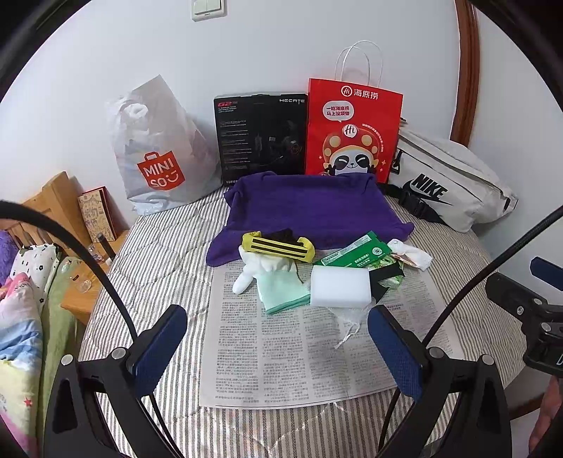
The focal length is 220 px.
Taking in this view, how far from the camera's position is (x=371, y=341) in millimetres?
252

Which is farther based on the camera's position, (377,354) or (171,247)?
(171,247)

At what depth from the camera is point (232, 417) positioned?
0.611ft

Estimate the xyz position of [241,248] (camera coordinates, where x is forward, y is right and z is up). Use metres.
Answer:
(0.357, -0.061, -0.006)

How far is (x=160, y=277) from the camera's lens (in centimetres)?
34.1

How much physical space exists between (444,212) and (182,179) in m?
0.633

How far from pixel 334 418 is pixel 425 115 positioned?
805mm

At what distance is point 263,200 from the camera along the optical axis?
487mm

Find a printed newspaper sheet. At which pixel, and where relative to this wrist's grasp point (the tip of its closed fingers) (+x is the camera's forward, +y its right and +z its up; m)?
(303, 352), offset (0.118, 0.032, -0.102)

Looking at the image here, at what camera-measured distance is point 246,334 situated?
26.9 centimetres

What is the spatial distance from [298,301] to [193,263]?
0.197 m

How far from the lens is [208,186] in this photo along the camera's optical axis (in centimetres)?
50.7

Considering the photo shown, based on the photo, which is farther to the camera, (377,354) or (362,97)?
(362,97)

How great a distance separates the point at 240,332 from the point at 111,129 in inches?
17.92

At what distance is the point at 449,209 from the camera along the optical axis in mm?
403

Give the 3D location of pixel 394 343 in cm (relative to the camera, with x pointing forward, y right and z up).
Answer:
(7.8, 5.1, -4.4)

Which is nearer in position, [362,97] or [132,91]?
[132,91]

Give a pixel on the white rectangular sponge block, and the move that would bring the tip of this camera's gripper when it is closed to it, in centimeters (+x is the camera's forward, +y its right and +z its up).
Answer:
(340, 286), offset (14.3, 8.3, -2.1)

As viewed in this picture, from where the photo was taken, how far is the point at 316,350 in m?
0.249
